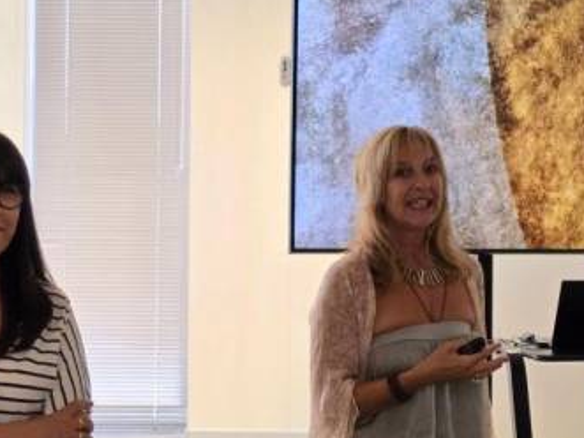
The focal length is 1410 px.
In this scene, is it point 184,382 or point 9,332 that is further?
point 184,382

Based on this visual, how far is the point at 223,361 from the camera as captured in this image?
8.14 metres

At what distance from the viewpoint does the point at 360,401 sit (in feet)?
9.60

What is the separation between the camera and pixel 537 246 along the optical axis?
5.06 m

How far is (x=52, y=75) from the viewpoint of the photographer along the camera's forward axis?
8264 mm

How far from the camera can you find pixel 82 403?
2.32 meters

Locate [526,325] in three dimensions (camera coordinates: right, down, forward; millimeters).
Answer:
(1204, 548, 7165)

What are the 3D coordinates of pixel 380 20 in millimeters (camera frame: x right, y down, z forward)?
(314, -706, 4989)

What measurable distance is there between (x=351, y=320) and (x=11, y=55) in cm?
558

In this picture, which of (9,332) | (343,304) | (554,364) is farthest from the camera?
(554,364)

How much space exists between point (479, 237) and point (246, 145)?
331 cm

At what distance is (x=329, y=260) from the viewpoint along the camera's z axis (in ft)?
26.4

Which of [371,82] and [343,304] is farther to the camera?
[371,82]

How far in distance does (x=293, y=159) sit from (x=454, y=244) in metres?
1.88

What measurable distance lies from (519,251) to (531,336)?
1.12 feet

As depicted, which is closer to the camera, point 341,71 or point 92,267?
point 341,71

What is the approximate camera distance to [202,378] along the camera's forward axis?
26.7 ft

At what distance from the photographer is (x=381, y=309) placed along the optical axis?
3011 mm

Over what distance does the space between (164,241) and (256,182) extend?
0.65 m

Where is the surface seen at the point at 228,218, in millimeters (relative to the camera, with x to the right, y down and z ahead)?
(-366, -5, 8136)

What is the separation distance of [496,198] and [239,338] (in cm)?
337

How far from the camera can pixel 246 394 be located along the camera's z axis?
8.14 metres

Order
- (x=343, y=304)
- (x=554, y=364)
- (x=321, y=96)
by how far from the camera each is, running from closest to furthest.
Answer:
(x=343, y=304) → (x=321, y=96) → (x=554, y=364)
